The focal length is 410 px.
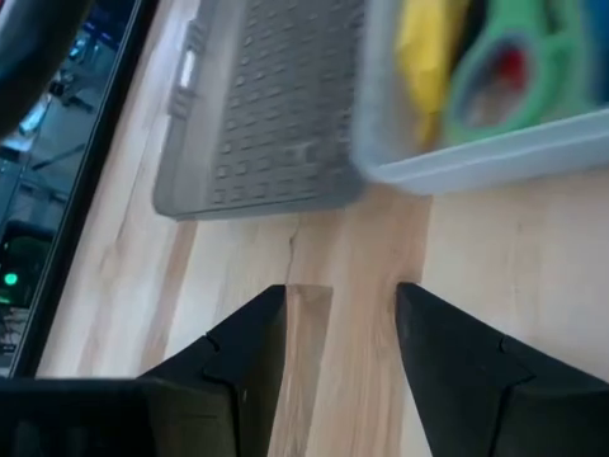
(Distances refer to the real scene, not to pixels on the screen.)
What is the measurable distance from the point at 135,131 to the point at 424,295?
413 mm

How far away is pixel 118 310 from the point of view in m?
0.336

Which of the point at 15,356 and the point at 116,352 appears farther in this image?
the point at 15,356

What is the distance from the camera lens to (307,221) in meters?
0.222

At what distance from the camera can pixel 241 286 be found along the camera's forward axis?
242mm

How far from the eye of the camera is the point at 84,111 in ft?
11.484

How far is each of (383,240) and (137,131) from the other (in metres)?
0.338

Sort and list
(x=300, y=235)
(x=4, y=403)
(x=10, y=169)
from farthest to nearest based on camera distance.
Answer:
(x=10, y=169), (x=300, y=235), (x=4, y=403)

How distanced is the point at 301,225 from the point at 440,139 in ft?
0.279

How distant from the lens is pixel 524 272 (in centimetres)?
14.3

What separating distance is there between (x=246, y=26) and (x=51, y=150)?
3.585 metres

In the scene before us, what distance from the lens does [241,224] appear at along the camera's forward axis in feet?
0.853

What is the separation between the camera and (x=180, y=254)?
0.299 m

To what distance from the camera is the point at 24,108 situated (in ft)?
0.206

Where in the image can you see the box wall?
[533, 133]

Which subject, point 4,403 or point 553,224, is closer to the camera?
point 4,403

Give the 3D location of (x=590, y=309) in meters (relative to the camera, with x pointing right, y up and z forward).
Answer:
(0.089, -0.025, 0.127)

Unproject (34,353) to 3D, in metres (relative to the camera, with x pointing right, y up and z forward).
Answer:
(-0.277, -0.128, 0.417)
